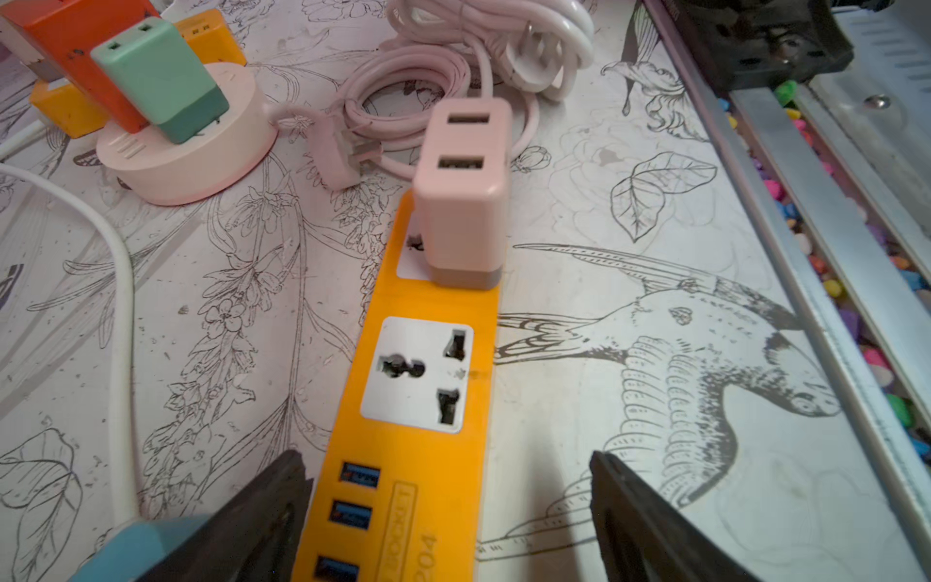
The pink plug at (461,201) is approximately 1.3 inches in width.
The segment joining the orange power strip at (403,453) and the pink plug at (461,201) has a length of 3.3 inches.
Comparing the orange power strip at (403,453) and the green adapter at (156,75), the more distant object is the green adapter.
